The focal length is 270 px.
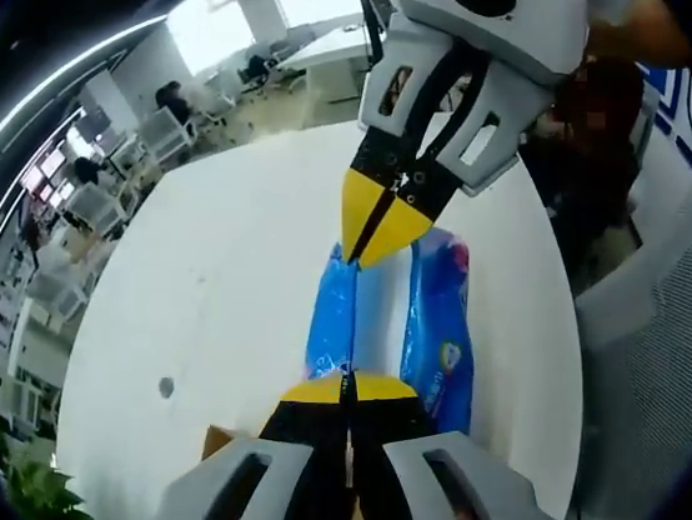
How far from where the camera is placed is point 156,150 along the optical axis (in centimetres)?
210.2

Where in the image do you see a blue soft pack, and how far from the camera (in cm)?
(444, 331), 12.6 cm

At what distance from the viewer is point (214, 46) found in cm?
313.9

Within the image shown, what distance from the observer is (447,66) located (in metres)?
0.088

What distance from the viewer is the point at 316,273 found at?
15.21 inches

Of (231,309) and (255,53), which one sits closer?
(231,309)

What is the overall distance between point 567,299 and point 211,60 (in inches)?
216.55

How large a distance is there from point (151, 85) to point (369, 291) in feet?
20.728

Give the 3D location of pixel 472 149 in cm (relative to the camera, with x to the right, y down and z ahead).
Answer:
(5.4, -4.7, 9.6)

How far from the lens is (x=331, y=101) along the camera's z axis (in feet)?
8.389

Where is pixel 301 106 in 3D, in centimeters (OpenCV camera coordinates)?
(-51.2, -178.8, 270.2)

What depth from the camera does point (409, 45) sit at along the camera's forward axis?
0.283ft

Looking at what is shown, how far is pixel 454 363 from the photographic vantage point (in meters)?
0.120

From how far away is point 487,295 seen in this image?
0.299m

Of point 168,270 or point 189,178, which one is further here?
point 189,178

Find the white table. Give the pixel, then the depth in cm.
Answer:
(230,268), 44.0 cm

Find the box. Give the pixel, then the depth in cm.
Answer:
(215, 443), 23.6 cm

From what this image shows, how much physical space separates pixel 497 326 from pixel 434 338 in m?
0.209

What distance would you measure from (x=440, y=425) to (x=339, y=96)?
9.946 ft

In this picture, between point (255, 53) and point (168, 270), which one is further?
point (255, 53)
